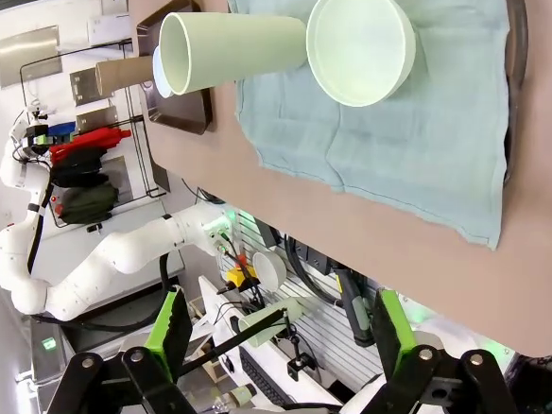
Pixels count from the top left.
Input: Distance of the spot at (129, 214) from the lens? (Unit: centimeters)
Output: Depth: 422.9 cm.
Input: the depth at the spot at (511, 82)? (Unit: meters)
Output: Roughly 0.205 m.
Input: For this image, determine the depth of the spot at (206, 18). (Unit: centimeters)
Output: It's about 29.5 cm away.
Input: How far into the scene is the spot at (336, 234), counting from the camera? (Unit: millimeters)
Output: It's roughly 470 mm from the lens.
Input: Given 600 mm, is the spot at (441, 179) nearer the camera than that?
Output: Yep.
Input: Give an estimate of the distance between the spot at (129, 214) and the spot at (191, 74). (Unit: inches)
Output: Close to 171.0 in.
